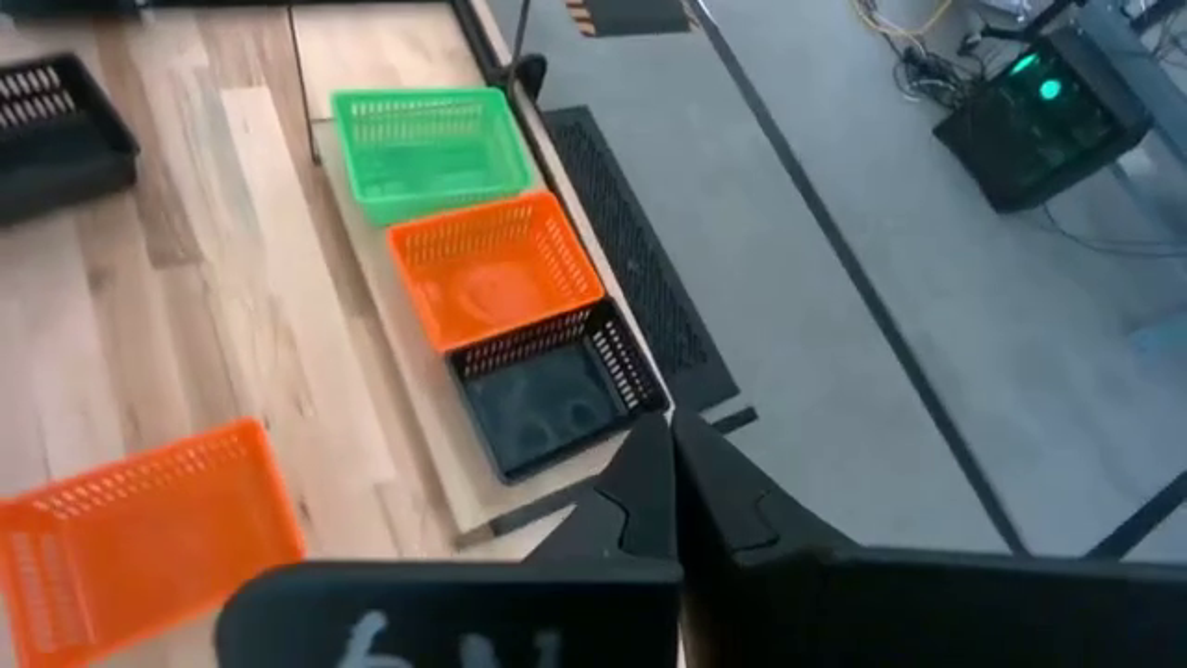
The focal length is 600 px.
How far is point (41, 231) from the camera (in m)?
0.480
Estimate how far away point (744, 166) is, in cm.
213.7
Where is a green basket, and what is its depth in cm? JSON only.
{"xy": [431, 140], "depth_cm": 58.6}
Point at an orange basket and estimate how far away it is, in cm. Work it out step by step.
Location: (134, 544)
Endpoints: (113, 464), (169, 626)
Size in the image = sqrt((169 - 113)^2 + (626 - 464)^2) = 171 px
True size ≈ 11.9 cm
Depth = focal length * true size / size in the image = 600 * 11.9 / 171 = 41.8 cm
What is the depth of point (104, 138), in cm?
52.1
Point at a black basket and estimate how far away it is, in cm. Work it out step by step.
Location: (67, 141)
Endpoints: (41, 60), (73, 203)
Size in the image = sqrt((73 - 41)^2 + (203 - 60)^2) = 147 px
True size ≈ 11.8 cm
Depth = focal length * true size / size in the image = 600 * 11.8 / 147 = 48.2 cm
